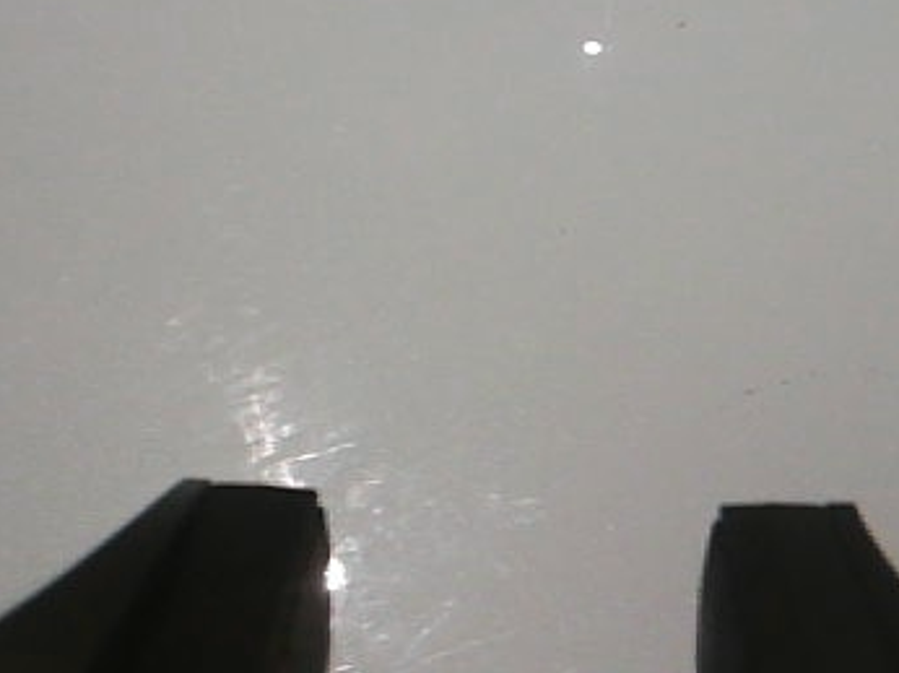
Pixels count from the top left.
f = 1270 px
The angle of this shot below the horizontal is 50 deg.
